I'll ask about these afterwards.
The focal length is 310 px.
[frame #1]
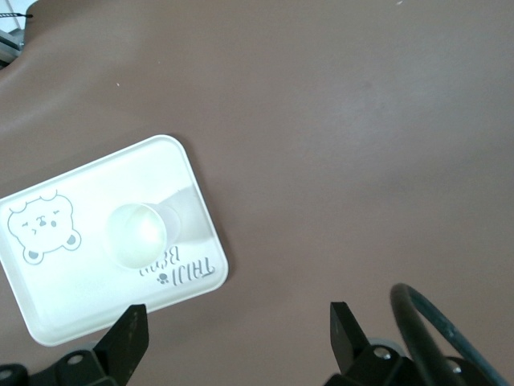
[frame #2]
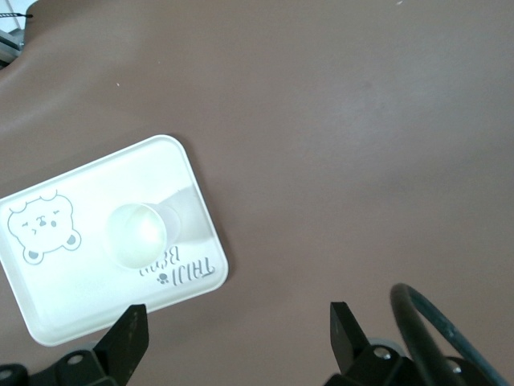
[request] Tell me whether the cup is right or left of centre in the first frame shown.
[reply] Left.
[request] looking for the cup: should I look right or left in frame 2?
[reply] Left.
